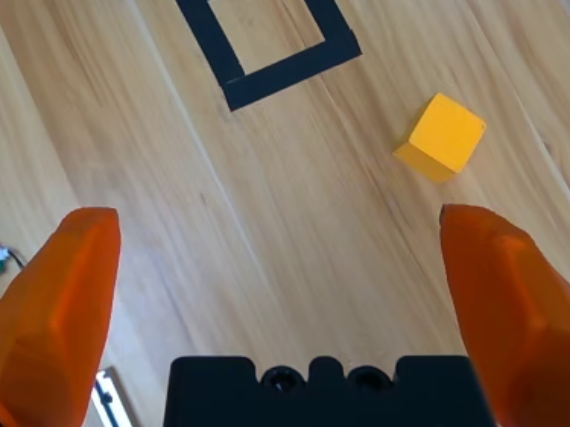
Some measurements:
Measured from the camera, the spot at (58,18) is 40.5 cm away.
Of the spot at (333,408) and the spot at (438,246), nearest the camera position is the spot at (333,408).
The spot at (142,379) is at a depth of 38.4 cm.
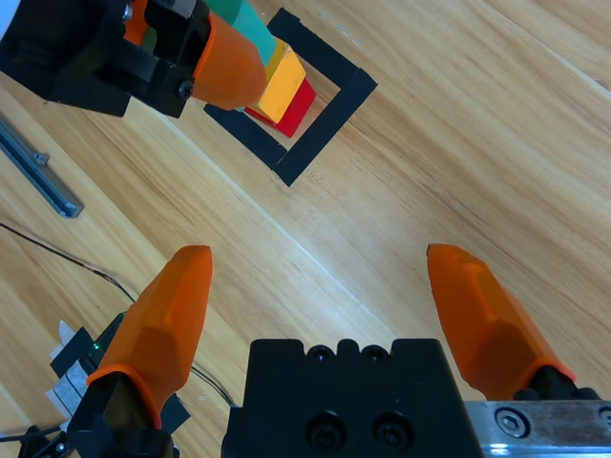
Measured from the camera, the spot at (585,403) is 7.6 cm away.
Of the spot at (177,334) and the spot at (168,199), nearest the camera position is the spot at (177,334).
The spot at (488,104) is at a depth of 26.1 cm.
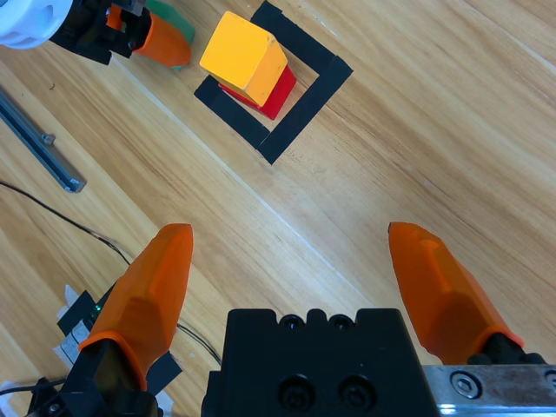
Measured from the camera, the spot at (458,212) is 26.0 cm away.
Of the spot at (519,358) and the spot at (25,312), nearest the camera position is the spot at (519,358).
The spot at (341,254) is at a depth of 28.4 cm.
